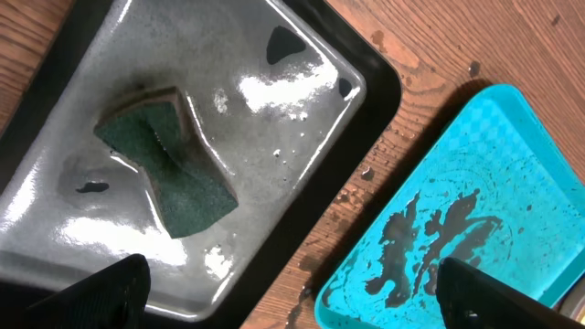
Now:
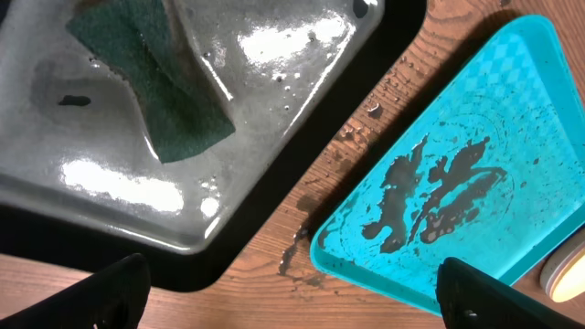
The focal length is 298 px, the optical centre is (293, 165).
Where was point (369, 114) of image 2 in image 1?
[362, 177]
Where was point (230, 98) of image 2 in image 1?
[233, 174]
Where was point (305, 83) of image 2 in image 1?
[301, 156]
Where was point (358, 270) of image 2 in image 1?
[365, 327]
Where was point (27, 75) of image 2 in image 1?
[56, 169]
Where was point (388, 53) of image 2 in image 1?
[372, 129]
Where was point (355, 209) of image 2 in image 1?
[356, 266]
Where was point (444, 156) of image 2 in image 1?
[438, 210]
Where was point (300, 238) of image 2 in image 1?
[304, 298]
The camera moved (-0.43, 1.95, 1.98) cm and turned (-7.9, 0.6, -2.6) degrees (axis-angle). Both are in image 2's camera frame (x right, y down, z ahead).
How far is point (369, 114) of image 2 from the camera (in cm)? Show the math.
Match in image 1: (362, 177)
Lens distortion: small
With the camera's turn undone = (362, 177) rotated by (7.9, -0.6, 2.6) degrees = (359, 139)
Disparity in y = 139 − 114 = 25 px
Pixels from centre = 139 − 165 = -26 px
Depth = (focal length × move down − pixels from centre × move ahead) / disparity = (298 × 1.95 − (-26) × 1.98) / 25 = (581.1 − (-51.48)) / 25 = 632.58 / 25 = 25.3 cm
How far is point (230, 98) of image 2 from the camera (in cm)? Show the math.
Match in image 1: (233, 174)
Lens distortion: small
With the camera's turn undone = (233, 174) rotated by (7.9, -0.6, 2.6) degrees = (230, 130)
Disparity in y = 130 − 98 = 32 px
Pixels from centre = 130 − 165 = -35 px
Depth = (focal length × move down − pixels from centre × move ahead) / disparity = (298 × 1.95 − (-35) × 1.98) / 32 = (581.1 − (-69.3)) / 32 = 650.4 / 32 = 20.3 cm
